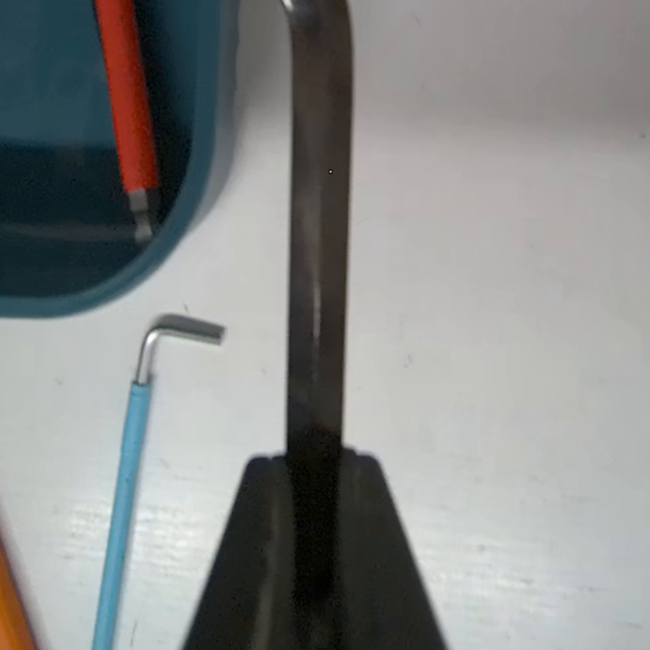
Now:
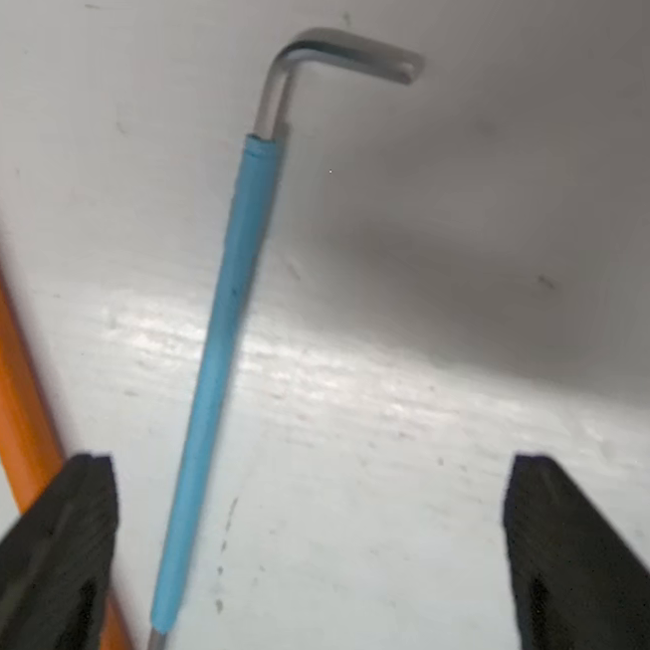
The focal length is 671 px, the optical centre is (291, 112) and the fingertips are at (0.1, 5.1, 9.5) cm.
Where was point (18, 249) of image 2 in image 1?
out of view
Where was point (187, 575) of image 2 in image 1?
out of view
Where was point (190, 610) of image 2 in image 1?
out of view
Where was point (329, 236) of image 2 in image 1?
[185, 440]
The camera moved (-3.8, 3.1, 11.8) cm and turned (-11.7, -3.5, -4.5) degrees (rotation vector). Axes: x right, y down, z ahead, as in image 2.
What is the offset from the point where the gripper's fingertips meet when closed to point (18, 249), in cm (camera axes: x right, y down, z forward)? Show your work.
Same point in image 1: out of view, so can't triangulate
Estimated depth: about 16.0 cm
Right of the camera: about -6.5 cm
Down from the camera: about 3.0 cm
From the fingertips = (right, down, depth) - fingertips = (-6.5, 3.0, 16.0) - (0.1, 5.1, 9.5) = (-6.6, -2.1, 6.5) cm
Between the fingers? no
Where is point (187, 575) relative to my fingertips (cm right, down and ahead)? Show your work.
Same point in image 1: out of view, so can't triangulate
Estimated depth: about 15.7 cm
Right of the camera: about -2.4 cm
Down from the camera: about 10.1 cm
From the fingertips = (right, down, depth) - fingertips = (-2.4, 10.1, 15.7) - (0.1, 5.1, 9.5) = (-2.5, 5.0, 6.2) cm
Between the fingers? no
